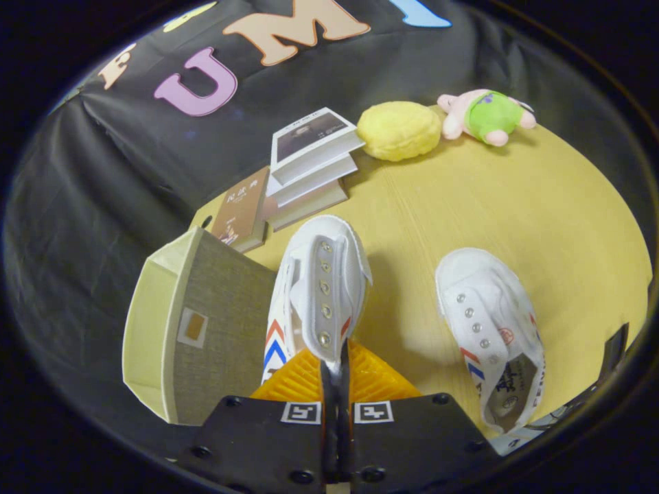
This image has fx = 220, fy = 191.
The yellow plush @ (399,130) lies at a distance from the pink-and-green plush toy @ (487,115) of about 174 mm.
Checking the yellow plush @ (399,130) against the storage box @ (215,322), the one with less depth is the storage box.
The distance separating the spot at pixel (280,201) and the wooden table @ (511,199) is roughly 393 mm.
Seen from the camera, the pink-and-green plush toy @ (487,115) lies at a depth of 250 mm.
The storage box @ (215,322) and the brown book @ (239,209) sit about 357 mm from each other.
A string stretched from the white canvas shoe @ (322,281) to the spot at pixel (496,316) would measure 161 mm.
Straight-line distance, the spot at pixel (222,295) to the spot at pixel (228,389): 127 mm.
